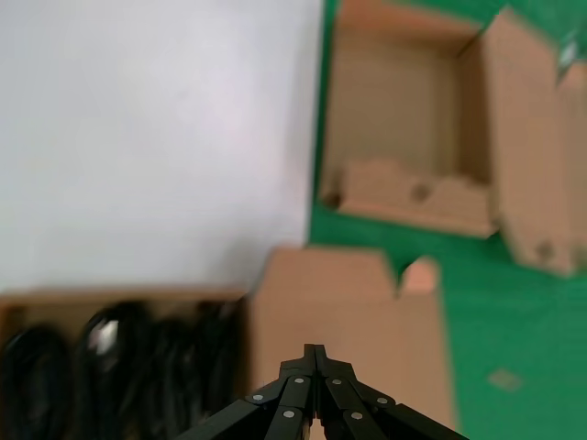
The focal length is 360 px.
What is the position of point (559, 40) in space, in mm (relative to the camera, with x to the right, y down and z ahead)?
(396, -272, 532)

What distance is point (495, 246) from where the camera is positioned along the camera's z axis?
0.433 meters

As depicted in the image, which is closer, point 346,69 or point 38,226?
point 38,226

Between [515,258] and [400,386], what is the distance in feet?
0.711

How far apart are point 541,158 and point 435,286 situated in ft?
0.725

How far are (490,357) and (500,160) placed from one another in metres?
0.221

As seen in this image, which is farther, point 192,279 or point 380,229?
point 380,229

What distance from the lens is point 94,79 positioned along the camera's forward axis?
34.4cm

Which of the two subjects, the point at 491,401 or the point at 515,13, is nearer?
the point at 491,401

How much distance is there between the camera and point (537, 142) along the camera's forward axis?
44.5 centimetres

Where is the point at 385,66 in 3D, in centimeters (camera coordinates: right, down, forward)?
(11.2, -19.4, 44.4)

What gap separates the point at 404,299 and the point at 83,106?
0.373 meters

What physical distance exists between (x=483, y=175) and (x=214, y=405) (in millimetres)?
359

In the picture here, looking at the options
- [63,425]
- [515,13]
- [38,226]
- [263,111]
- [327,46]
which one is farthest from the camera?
[515,13]

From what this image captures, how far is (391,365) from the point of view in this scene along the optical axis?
0.360 metres

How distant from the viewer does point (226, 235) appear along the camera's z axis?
34.6cm

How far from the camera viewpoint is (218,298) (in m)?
0.300

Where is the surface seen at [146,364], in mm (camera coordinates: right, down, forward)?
(-114, 108, 272)

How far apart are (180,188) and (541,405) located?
1.514ft

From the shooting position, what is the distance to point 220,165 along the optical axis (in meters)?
0.359

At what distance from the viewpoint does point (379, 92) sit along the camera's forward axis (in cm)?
43.3

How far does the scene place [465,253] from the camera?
1.382 ft

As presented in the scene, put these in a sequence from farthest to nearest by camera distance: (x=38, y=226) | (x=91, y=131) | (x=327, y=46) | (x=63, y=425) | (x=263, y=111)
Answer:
(x=327, y=46) → (x=263, y=111) → (x=91, y=131) → (x=38, y=226) → (x=63, y=425)
